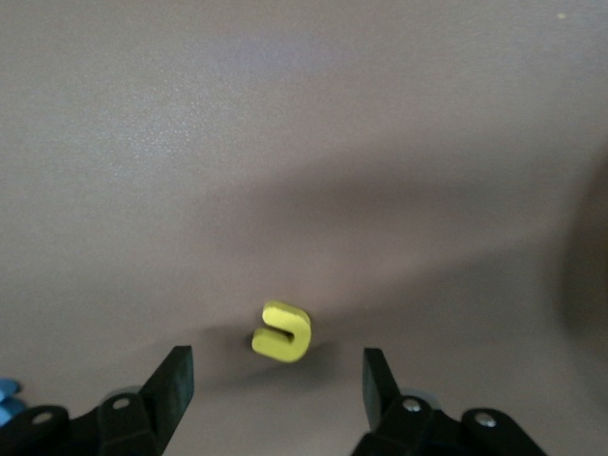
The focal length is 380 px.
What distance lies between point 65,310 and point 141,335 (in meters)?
0.037

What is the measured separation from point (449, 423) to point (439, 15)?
0.496 feet

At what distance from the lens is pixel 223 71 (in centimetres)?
15.6

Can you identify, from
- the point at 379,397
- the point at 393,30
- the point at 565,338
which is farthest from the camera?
the point at 565,338

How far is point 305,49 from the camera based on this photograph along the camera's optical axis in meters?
0.154

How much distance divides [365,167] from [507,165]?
62mm

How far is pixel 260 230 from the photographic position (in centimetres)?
16.7

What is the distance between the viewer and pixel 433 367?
178 millimetres

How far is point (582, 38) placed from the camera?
153mm

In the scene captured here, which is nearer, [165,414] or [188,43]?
[165,414]

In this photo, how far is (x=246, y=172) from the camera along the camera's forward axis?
16.2 centimetres

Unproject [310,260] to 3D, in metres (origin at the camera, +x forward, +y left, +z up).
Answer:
(0.169, -0.003, -0.015)

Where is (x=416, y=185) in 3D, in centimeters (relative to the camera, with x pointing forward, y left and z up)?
(16.3, -4.9, 1.9)

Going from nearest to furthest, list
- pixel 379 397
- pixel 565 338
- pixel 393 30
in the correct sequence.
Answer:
pixel 379 397, pixel 393 30, pixel 565 338

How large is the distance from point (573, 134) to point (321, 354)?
0.487 feet

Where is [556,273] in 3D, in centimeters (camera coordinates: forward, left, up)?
(17.0, -11.6, -2.1)

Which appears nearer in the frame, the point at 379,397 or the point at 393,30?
the point at 379,397

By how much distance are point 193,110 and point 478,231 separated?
0.136 metres

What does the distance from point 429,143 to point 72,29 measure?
0.513 feet

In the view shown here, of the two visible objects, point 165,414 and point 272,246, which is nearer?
point 165,414

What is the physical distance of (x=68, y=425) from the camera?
106 millimetres

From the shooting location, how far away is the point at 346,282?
17.1 cm

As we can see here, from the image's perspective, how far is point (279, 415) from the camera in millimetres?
183
